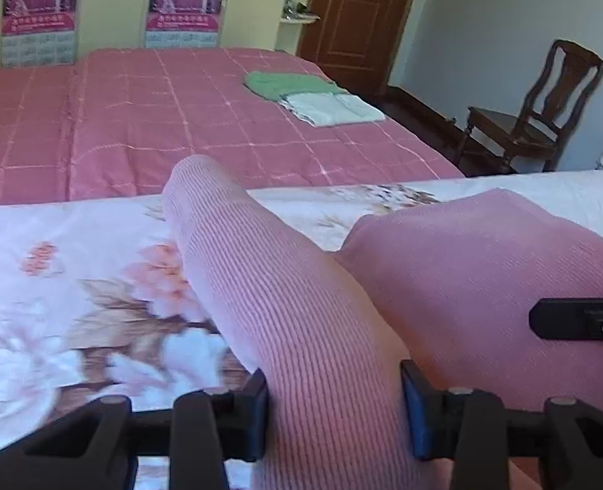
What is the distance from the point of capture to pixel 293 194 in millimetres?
469

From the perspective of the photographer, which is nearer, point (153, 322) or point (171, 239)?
point (153, 322)

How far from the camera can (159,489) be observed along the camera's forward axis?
8.54 inches

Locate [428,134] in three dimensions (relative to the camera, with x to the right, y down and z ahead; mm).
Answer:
(815, -722, 2954)

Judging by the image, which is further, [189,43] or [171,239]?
[189,43]

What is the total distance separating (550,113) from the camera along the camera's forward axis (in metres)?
2.25

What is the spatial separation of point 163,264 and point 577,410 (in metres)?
0.32

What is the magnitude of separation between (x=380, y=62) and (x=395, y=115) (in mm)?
494

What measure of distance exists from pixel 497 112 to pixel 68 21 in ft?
8.03

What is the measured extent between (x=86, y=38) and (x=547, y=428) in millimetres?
2397

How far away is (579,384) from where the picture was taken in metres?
0.17

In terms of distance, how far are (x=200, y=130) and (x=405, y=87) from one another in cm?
263.5

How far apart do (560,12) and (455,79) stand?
938mm

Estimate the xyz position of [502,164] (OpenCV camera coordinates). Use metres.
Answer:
(1.066, -0.441, 2.349)

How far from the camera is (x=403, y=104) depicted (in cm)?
333.1

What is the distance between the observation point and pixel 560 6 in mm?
2067

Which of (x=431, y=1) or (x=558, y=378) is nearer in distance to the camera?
(x=558, y=378)

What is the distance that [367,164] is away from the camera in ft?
3.78

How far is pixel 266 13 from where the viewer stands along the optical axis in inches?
90.51

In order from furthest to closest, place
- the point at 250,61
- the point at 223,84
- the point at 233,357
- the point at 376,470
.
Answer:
1. the point at 250,61
2. the point at 223,84
3. the point at 233,357
4. the point at 376,470

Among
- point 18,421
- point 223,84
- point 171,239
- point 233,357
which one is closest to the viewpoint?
point 18,421

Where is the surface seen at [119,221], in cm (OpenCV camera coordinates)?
(-15.8, -2.1, 38.8)

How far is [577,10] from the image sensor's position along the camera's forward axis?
197.5 cm
